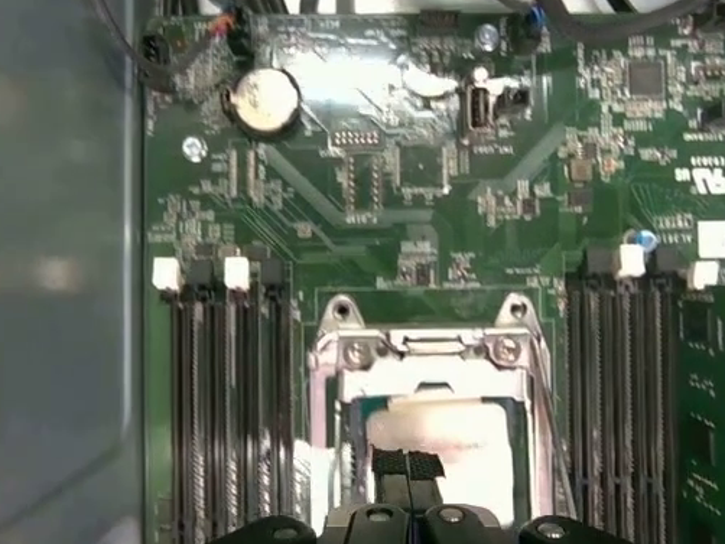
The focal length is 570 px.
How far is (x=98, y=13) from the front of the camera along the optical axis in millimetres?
149

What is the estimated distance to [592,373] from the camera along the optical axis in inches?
7.19

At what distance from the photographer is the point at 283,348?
18.3cm

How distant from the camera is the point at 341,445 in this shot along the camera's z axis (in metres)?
0.181

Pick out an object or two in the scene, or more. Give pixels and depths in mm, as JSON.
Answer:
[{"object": "cpu", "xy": [467, 426], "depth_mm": 176}]

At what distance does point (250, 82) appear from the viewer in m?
0.180

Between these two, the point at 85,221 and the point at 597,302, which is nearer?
the point at 85,221

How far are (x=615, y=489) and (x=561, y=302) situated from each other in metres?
0.062

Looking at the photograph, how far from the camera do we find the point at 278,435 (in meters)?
0.183

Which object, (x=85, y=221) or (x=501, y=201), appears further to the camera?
(x=501, y=201)

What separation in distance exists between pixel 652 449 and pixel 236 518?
134 mm

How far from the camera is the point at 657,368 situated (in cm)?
18.1

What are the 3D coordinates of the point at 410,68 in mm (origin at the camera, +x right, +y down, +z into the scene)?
(16, -67, 186)

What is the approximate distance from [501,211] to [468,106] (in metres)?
0.036

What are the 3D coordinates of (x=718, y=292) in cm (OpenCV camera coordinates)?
(10.0, 0.6, 15.9)

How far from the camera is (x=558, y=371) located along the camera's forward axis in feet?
0.601

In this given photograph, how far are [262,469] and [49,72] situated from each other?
12.8cm
